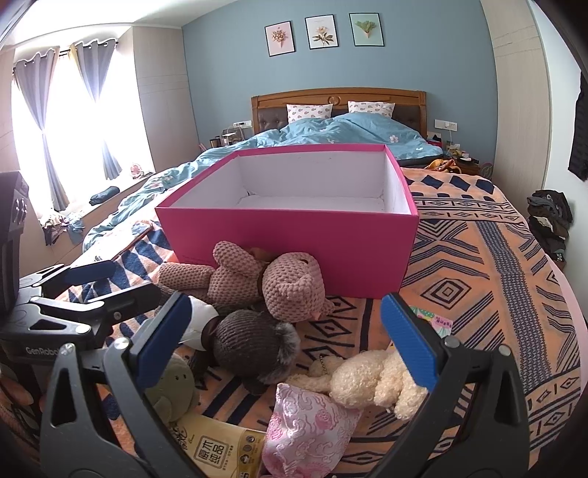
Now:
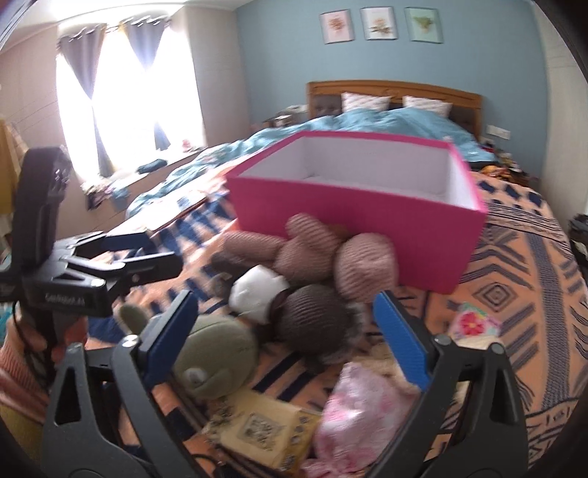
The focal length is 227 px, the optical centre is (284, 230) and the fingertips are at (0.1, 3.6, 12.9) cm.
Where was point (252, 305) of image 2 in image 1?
[189, 333]
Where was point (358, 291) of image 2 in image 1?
[284, 312]
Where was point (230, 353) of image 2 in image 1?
[167, 380]
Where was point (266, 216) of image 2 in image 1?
[198, 245]
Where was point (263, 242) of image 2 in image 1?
[195, 271]
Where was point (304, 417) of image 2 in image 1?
[251, 436]
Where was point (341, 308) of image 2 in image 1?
[270, 330]
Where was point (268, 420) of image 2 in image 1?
[217, 441]
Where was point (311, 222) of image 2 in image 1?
[232, 248]
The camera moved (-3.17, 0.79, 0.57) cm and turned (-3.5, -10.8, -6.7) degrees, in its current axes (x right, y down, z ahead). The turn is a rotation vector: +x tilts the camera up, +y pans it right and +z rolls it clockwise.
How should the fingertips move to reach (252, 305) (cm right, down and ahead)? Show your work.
Match in image 1: (189, 333)
Lens distortion: too large to triangulate
Depth by eye ~ 17.5 cm
Right of the camera ~ -2.6 cm
Down from the camera ~ 6.0 cm
From the fingertips = (right, down, depth) - fingertips = (-2.6, 6.0, 17.5) - (0.1, 3.6, 12.9) = (-2.7, 2.4, 4.6) cm
Would the fingertips close on that exact spot? no
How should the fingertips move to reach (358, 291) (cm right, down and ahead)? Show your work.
Match in image 1: (284, 312)
Lens distortion: too large to triangulate
Depth by eye ~ 16.2 cm
Right of the camera ~ 5.7 cm
Down from the camera ~ 4.7 cm
From the fingertips = (right, down, depth) - fingertips = (5.7, 4.7, 16.2) - (0.1, 3.6, 12.9) = (5.6, 1.1, 3.3) cm
Would the fingertips close on that exact spot? no
